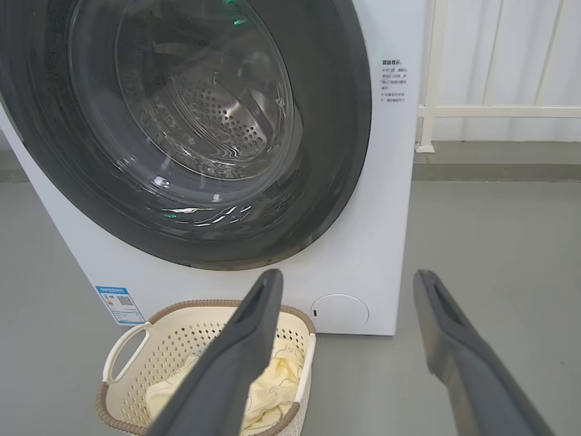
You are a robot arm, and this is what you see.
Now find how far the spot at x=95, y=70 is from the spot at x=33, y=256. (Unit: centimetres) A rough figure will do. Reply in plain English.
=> My estimate is 81 cm.
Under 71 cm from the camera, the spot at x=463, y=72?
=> nope
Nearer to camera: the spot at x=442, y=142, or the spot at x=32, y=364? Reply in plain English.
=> The spot at x=32, y=364, by the look of it.
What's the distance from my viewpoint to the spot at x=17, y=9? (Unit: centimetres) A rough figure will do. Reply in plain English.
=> 39 cm or so.
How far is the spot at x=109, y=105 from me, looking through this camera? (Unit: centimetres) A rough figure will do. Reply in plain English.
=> The camera is 49 cm from the spot at x=109, y=105.
